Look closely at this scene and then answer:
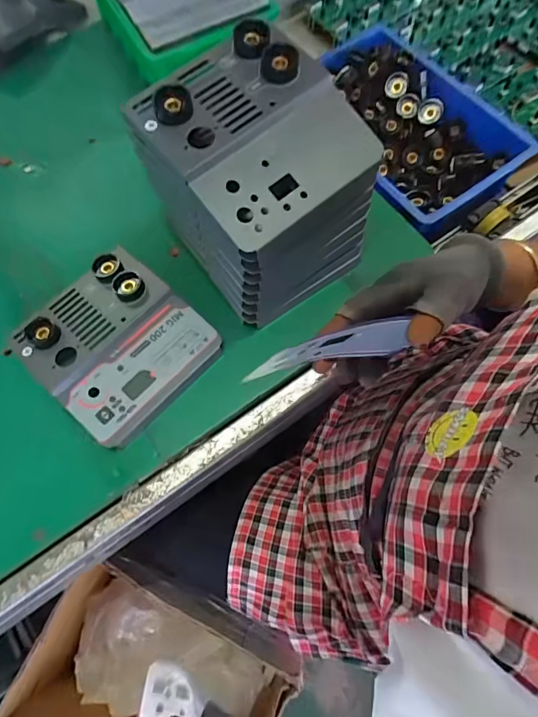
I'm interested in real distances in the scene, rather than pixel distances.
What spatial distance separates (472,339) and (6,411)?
1.576 ft

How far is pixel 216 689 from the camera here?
74.9cm

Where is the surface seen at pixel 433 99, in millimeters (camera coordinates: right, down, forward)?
(224, -355, 581)

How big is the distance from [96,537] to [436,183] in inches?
23.21

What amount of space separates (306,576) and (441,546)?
0.249 m

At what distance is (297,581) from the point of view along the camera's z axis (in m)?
0.420

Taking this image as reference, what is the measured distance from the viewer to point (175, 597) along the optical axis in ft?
1.988

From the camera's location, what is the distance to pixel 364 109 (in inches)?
22.64

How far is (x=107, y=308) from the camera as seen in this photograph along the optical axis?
41.9cm

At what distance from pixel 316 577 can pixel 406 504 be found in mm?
219

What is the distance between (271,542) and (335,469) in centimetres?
11.3

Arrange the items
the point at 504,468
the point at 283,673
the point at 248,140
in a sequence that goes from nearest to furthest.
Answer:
the point at 504,468 < the point at 248,140 < the point at 283,673

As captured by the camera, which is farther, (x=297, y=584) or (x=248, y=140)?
(x=297, y=584)

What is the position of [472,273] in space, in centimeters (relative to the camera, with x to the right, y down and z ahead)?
(14.0, -5.9, 28.9)

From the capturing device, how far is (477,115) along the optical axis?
1.891ft

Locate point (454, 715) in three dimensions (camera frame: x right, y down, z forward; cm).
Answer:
(8.6, 16.5, 18.7)

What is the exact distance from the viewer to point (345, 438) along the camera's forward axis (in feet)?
1.410

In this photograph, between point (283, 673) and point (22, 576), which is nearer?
point (22, 576)

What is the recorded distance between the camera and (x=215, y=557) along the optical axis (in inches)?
20.71

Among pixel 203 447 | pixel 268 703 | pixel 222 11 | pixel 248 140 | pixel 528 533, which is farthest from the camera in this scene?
pixel 268 703

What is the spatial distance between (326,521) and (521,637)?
0.272m

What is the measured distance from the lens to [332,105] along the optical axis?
0.354 metres

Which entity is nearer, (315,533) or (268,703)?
(315,533)
